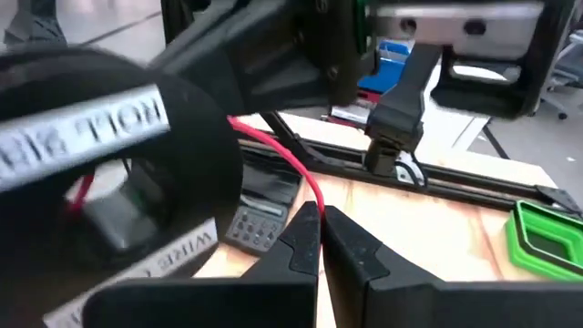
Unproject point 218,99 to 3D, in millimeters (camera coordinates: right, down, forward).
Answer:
(-26, -23, 101)

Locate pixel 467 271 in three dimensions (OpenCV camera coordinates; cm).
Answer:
(25.6, 15.4, 42.9)

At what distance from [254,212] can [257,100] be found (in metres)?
0.337

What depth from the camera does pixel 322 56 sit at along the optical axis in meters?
0.115

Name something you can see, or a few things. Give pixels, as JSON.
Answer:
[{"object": "small black reel", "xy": [110, 173]}, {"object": "single red strand", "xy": [317, 192]}]

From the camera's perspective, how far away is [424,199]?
53.4 centimetres

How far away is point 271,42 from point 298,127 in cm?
54.4

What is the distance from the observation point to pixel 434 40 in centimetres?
10.4

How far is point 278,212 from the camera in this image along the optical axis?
1.425 feet

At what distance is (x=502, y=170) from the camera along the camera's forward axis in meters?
0.637

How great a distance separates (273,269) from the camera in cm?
6.1

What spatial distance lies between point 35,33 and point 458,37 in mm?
600

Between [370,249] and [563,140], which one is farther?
[563,140]

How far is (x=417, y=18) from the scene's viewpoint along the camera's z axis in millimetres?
99

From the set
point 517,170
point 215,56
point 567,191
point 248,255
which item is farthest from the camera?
point 567,191

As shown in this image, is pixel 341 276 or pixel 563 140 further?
pixel 563 140

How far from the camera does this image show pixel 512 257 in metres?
0.451

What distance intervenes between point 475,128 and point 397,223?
1.443 m
